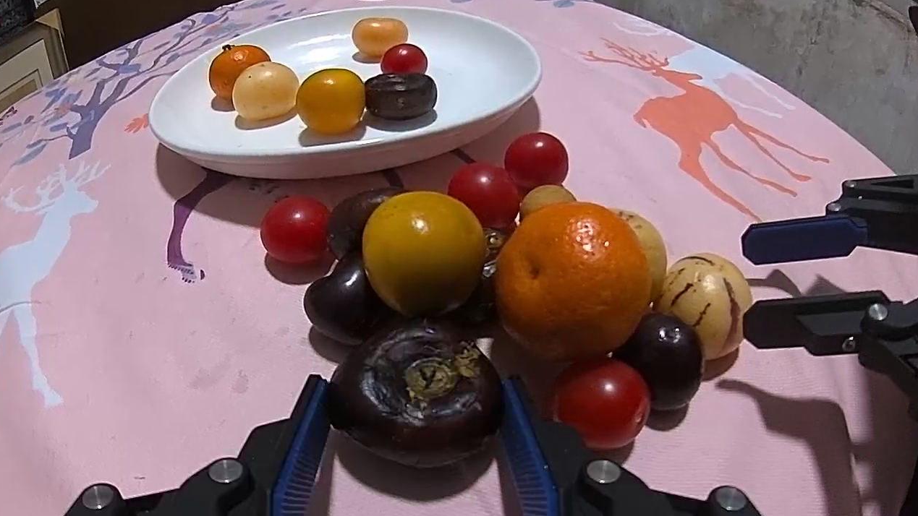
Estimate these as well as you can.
proximity winner the white plate vs the pale yellow fruit at pixel 707,292 ... the pale yellow fruit
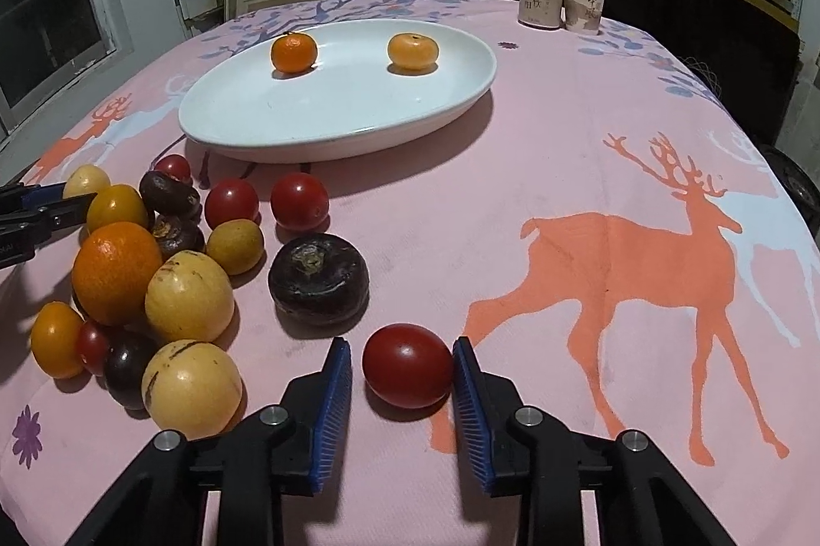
proximity winner the dark fruit at pixel 318,278 vs the red tomato at pixel 406,364 ... the red tomato
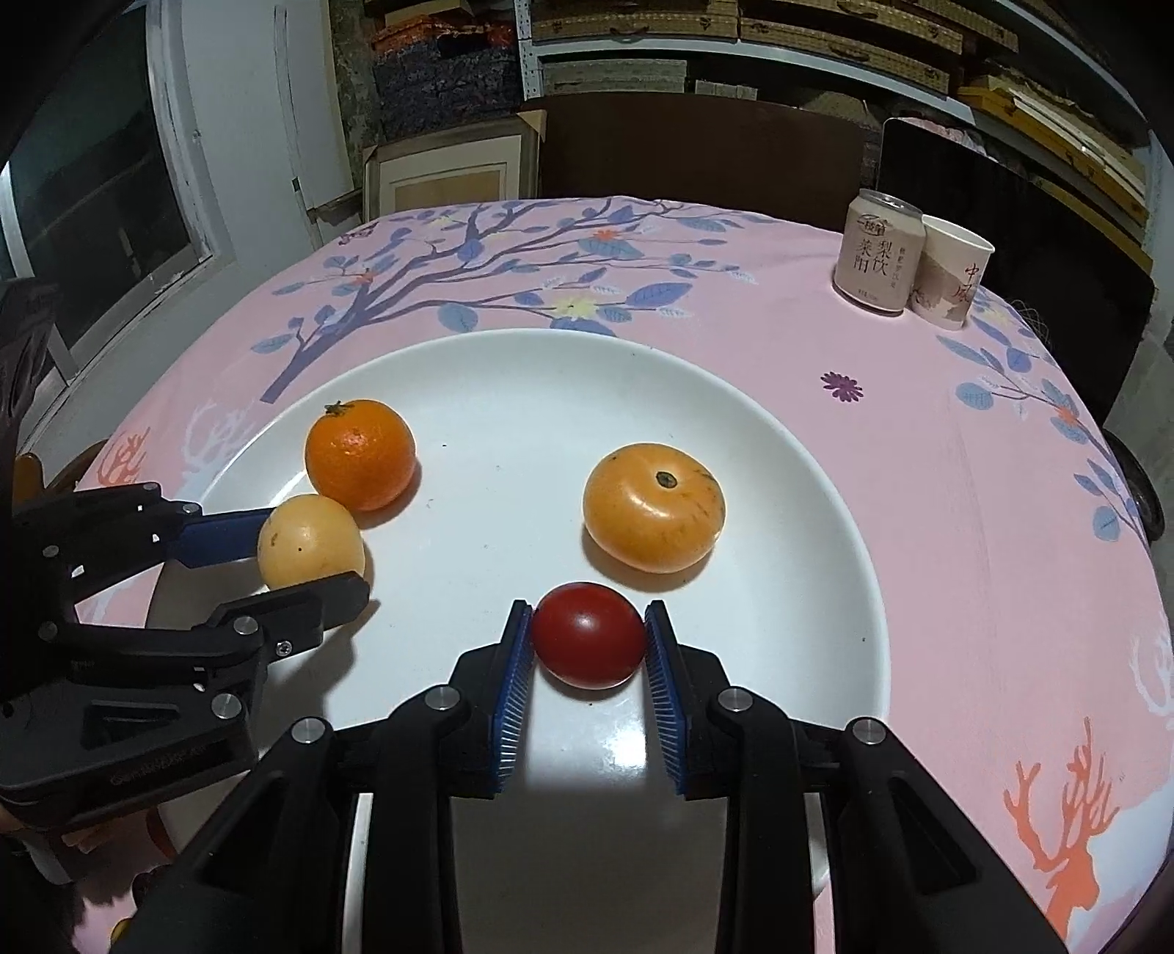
proximity winner the red tomato at pixel 585,630 vs the paper cup ... the red tomato
